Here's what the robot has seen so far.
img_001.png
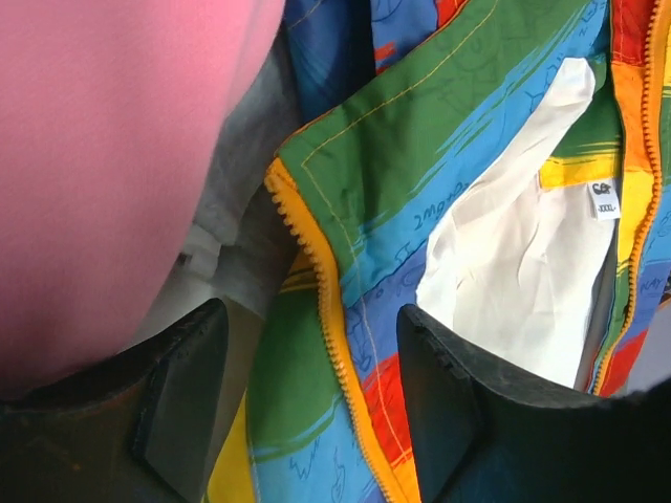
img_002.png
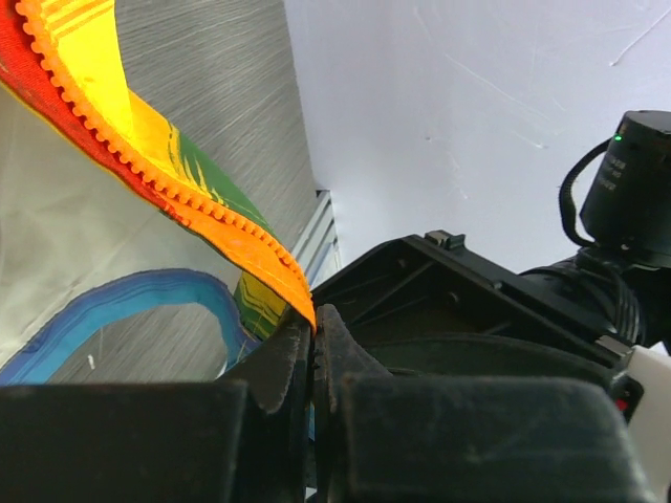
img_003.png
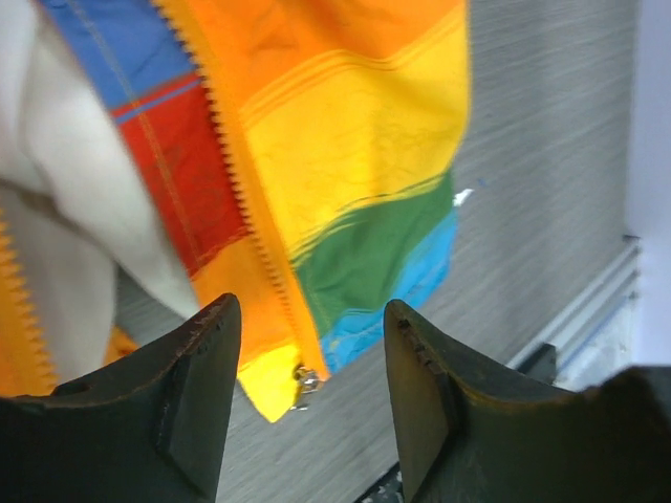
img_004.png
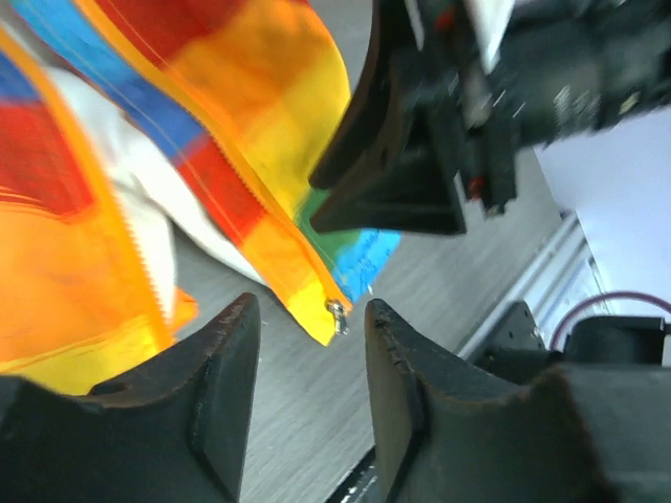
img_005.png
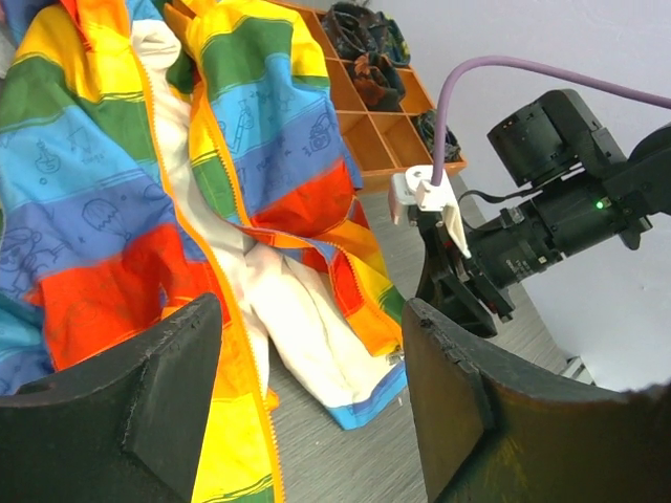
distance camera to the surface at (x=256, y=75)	39.8 centimetres
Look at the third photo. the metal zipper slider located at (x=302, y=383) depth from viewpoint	21.9 centimetres
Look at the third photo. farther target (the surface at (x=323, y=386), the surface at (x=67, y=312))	the surface at (x=323, y=386)
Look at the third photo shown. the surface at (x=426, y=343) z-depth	10.1 centimetres
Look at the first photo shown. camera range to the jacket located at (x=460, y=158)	15.3 centimetres
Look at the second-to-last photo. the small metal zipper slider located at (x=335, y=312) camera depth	31.9 centimetres
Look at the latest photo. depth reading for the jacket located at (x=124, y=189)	30.9 centimetres
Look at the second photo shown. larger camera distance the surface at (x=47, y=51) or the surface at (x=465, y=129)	the surface at (x=465, y=129)
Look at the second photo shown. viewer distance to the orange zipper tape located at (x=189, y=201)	11.3 centimetres
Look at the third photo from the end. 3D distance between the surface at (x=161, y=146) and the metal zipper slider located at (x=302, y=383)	13.8 centimetres
